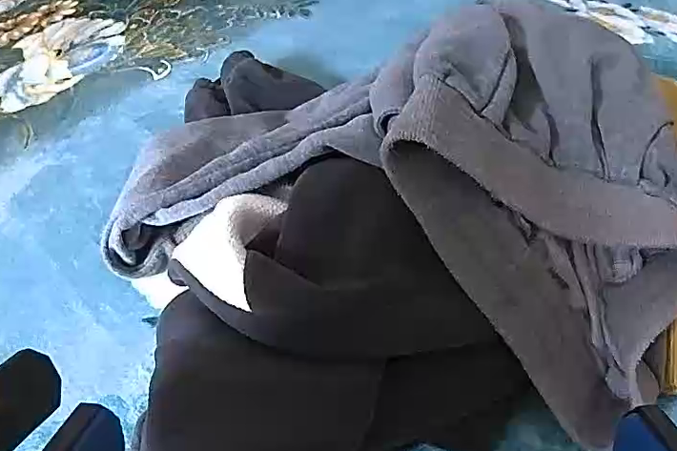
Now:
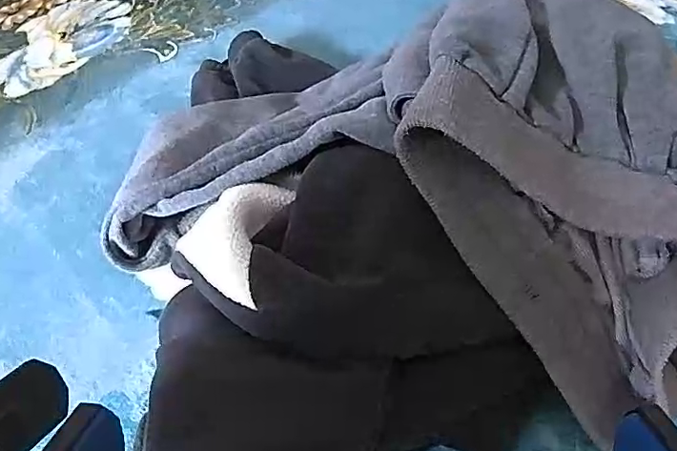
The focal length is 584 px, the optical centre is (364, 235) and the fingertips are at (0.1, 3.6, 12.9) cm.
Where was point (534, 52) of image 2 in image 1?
[513, 71]
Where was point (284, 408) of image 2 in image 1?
[278, 405]
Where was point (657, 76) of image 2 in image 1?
[631, 93]
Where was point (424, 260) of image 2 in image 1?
[411, 271]
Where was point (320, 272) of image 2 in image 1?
[312, 277]
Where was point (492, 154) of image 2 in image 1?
[472, 167]
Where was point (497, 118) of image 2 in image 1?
[477, 133]
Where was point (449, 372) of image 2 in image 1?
[439, 379]
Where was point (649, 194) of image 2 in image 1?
[623, 204]
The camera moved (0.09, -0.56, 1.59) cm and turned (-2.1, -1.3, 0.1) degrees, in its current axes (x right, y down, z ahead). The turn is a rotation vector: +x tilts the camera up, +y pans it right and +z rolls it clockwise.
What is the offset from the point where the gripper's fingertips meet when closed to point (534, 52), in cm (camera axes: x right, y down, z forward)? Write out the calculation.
Match in image 1: (513, 71)
Lens distortion: too large to triangulate
Depth by eye ≈ 25.4 cm
Right of the camera ≈ 7.9 cm
Down from the camera ≈ -8.5 cm
Offset = (right, down, depth) - fingertips = (7.9, -8.5, 25.4) - (0.1, 3.6, 12.9) = (7.8, -12.1, 12.5) cm
Between the fingers? no
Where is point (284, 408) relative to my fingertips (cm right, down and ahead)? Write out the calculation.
Match in image 1: (278, 405)
Lens distortion: small
Without the rotation = (278, 405) rotated by (2.1, 1.3, -0.1) degrees = (293, 382)
Parallax in y = 382 - 408 = -26 px
Pixels from centre = 382 - 235 = 147 px
Depth = (focal length · move down - pixels from centre · move ahead) / parallax = (584 · (-0.56) - 147 · 1.59) / (-26) = (-327.04 - 233.73) / (-26) = -560.77 / (-26) = 21.6 cm
Right of the camera ≈ -3.1 cm
Down from the camera ≈ 6.7 cm
Offset = (right, down, depth) - fingertips = (-3.1, 6.7, 21.6) - (0.1, 3.6, 12.9) = (-3.2, 3.1, 8.7) cm
Between the fingers? no
